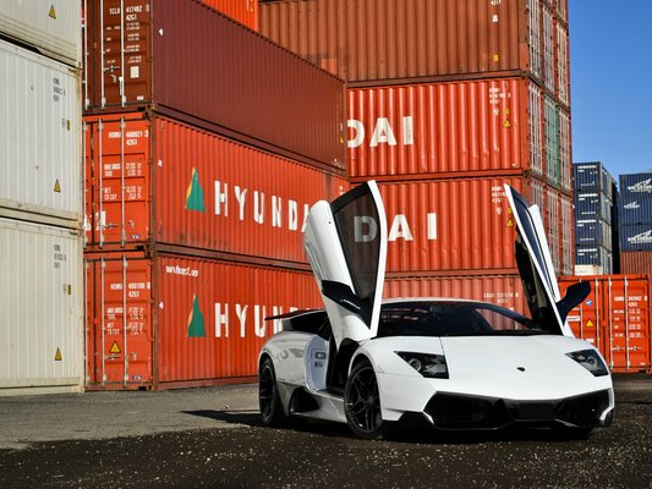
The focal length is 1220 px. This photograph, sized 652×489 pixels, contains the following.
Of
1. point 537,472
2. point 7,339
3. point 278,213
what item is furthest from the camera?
point 278,213

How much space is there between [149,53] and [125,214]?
2.66 meters

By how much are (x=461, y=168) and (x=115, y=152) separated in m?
9.15

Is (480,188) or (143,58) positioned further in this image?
(480,188)

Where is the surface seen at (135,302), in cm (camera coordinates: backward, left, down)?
(-1954, 304, 93)

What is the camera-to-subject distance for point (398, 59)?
26989mm

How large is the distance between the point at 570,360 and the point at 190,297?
12623 mm

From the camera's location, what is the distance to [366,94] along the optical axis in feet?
89.5

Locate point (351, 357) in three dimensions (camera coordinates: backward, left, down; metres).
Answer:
(-8.95, -0.19, 0.83)

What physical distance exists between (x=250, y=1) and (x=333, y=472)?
22.0m

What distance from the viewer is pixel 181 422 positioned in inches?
436

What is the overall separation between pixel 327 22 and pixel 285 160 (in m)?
4.67

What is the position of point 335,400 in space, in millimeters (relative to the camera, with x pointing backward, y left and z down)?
(-9054, -72, 1154)

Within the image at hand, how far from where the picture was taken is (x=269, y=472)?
21.8 feet

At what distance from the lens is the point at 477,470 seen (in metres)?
6.63

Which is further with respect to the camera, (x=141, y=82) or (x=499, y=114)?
(x=499, y=114)

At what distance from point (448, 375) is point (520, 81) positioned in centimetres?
1900

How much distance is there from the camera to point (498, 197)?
1028 inches

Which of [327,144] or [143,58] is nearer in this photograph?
[143,58]

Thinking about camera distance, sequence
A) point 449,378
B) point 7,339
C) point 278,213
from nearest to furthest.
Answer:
point 449,378 < point 7,339 < point 278,213

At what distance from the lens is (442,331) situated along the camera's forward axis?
8775 mm

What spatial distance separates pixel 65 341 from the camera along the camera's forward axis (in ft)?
62.0

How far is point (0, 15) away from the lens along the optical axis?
17676mm
